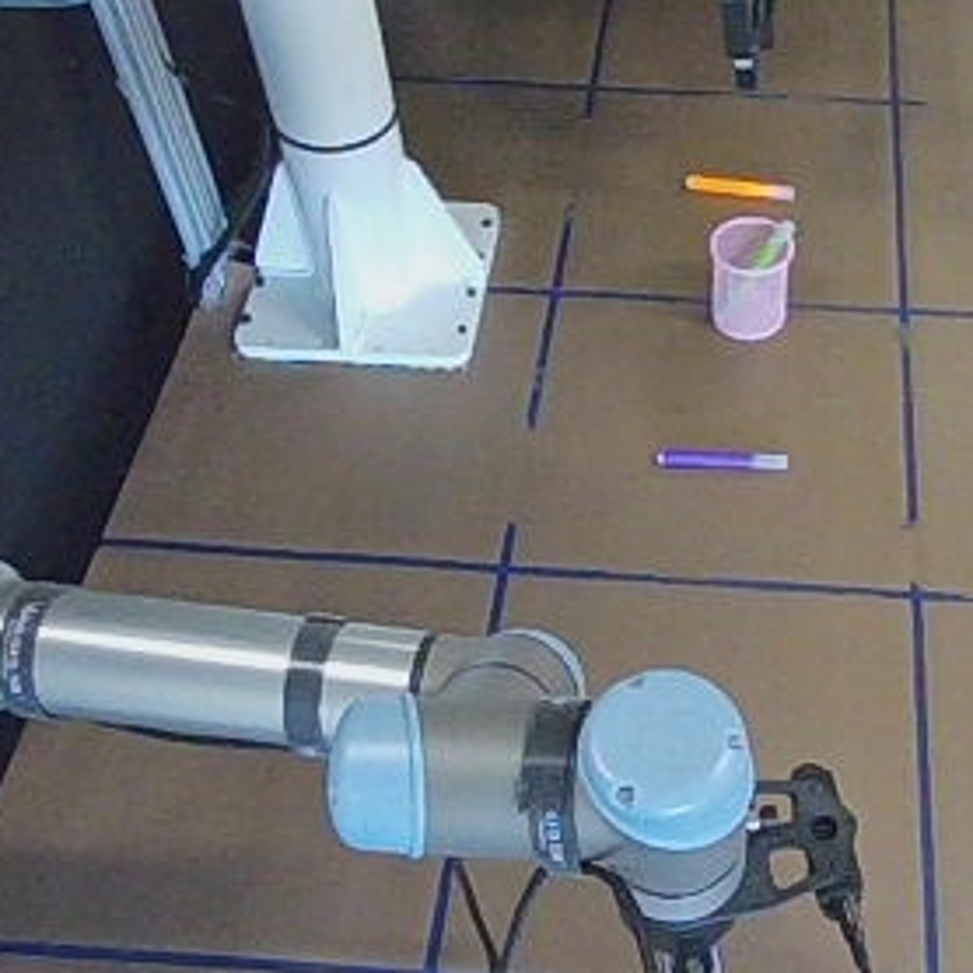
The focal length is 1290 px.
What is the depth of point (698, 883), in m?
0.630
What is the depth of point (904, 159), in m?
1.628
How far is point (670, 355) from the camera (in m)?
1.430
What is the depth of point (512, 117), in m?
1.685
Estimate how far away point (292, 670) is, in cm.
71.3
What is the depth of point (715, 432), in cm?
135.5
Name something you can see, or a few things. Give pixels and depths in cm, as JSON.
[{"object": "orange highlighter pen", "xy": [712, 183], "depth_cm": 158.7}, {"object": "purple highlighter pen", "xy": [733, 460], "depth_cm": 133.0}]
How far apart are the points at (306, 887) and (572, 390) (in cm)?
60.3
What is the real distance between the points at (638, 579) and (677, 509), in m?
0.094
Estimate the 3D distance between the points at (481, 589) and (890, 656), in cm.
39.3
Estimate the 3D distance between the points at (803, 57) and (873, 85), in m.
0.114
